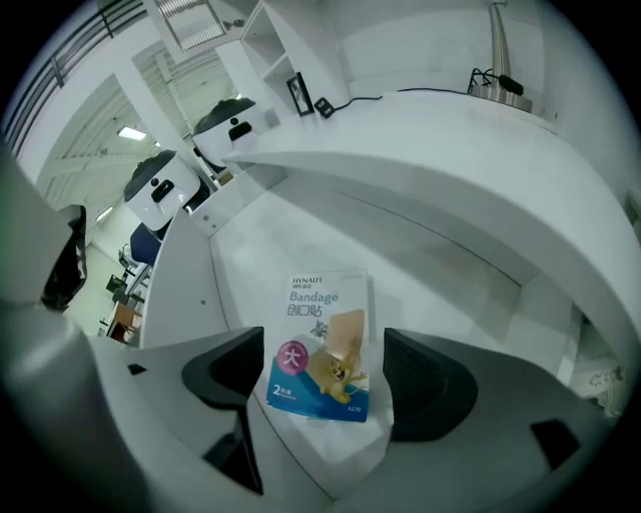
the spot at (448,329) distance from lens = 10.2 cm.
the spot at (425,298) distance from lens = 12.6 cm.
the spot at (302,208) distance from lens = 27.6 cm.
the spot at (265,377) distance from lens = 12.9 cm.
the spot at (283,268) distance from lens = 20.8 cm.
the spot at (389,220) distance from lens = 19.3 cm.
